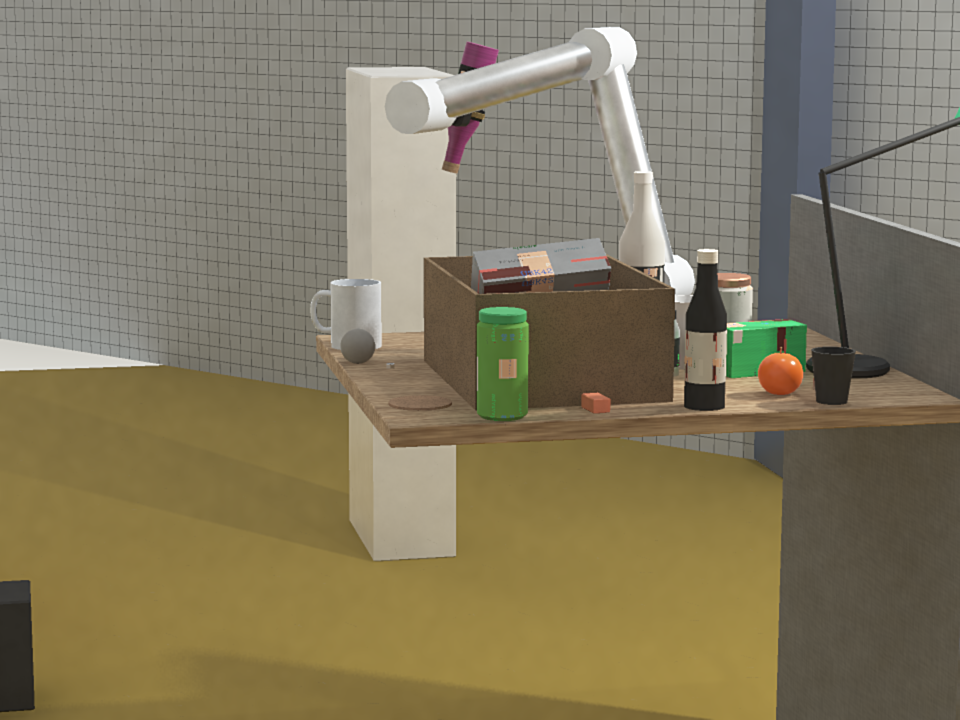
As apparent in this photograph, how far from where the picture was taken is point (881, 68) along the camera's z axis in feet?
19.362

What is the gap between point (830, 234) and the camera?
340.9cm

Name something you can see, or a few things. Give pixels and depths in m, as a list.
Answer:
- box (542,268): 3.281 m
- mug (351,309): 3.629 m

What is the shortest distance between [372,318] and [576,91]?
3000 millimetres

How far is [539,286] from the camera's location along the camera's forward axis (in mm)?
3282

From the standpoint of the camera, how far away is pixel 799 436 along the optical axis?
3936 mm

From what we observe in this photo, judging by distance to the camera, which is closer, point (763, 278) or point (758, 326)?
point (758, 326)

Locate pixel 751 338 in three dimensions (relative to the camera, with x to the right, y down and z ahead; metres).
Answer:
(0.425, -0.034, 3.412)

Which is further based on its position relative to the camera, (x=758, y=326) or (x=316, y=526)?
(x=316, y=526)

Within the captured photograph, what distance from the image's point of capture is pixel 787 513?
13.166 feet

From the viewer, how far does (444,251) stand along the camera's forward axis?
5.148 meters

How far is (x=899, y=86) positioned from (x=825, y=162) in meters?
0.283

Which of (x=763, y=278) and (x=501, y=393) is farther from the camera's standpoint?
(x=763, y=278)

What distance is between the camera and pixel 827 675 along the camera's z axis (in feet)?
12.598

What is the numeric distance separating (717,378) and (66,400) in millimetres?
4321

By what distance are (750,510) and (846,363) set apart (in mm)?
2586

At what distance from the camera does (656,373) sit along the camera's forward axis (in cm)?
321.8

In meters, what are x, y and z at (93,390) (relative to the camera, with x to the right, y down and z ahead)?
(-1.295, 0.102, 7.299)
